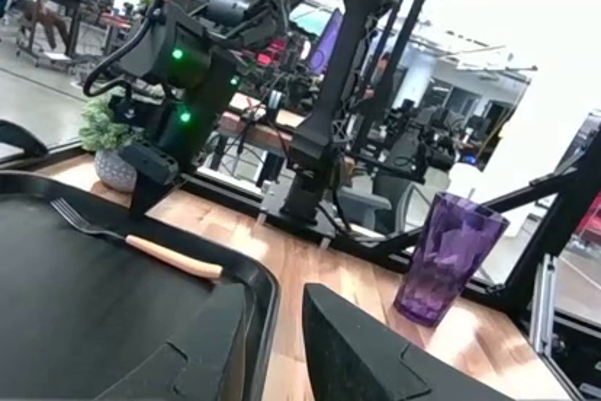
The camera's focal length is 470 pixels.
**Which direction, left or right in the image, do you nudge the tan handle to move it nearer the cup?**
Right

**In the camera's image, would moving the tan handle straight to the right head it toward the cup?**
Yes

